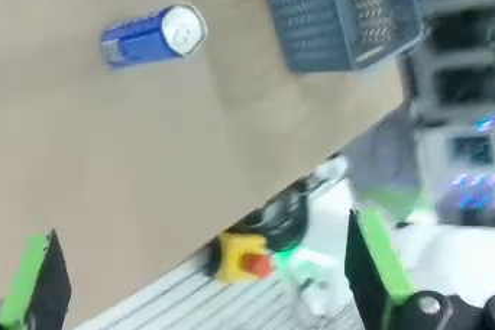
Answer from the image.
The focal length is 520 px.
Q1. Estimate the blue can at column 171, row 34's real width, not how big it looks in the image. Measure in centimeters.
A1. 4.8 cm

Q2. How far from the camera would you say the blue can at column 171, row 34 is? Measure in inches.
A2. 19.6 in

